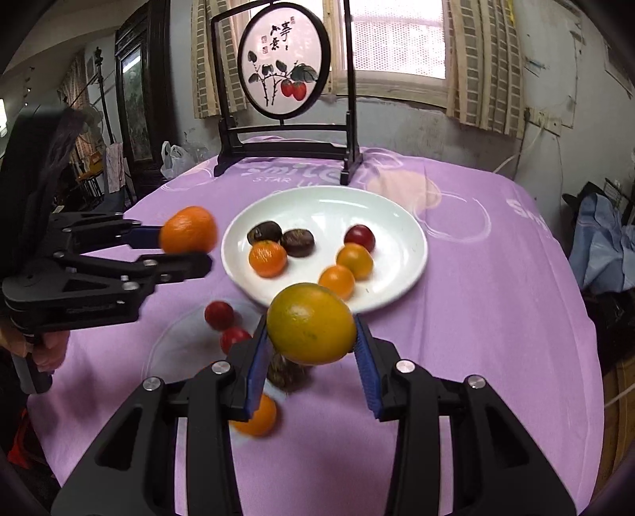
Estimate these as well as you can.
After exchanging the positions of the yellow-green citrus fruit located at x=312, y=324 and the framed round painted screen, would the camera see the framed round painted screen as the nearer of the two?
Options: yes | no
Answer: yes
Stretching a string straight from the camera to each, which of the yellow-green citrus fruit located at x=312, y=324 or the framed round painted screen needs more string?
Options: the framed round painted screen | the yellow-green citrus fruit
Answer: the framed round painted screen
